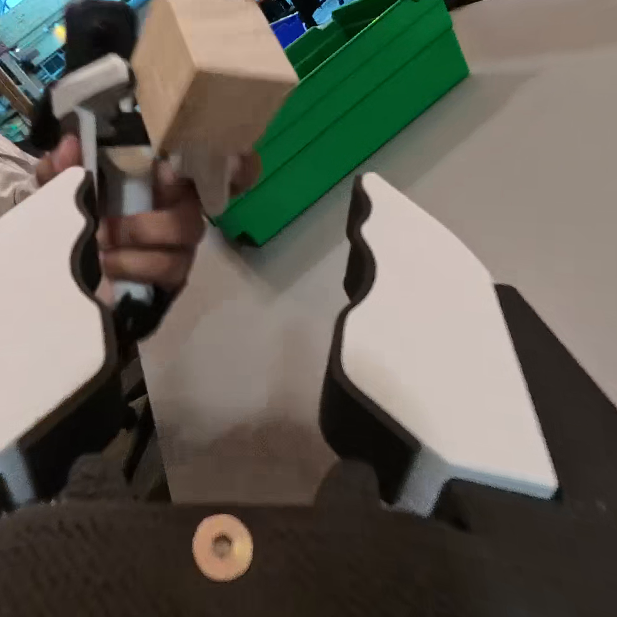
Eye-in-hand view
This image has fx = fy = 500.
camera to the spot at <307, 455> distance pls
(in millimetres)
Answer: 272 mm.
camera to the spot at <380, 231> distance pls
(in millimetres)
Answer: 107 mm.
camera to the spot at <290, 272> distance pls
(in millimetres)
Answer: 406 mm.
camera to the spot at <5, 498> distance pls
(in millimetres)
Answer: 64 mm.
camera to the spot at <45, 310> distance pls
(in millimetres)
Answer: 79 mm.
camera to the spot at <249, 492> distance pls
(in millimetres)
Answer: 277 mm.
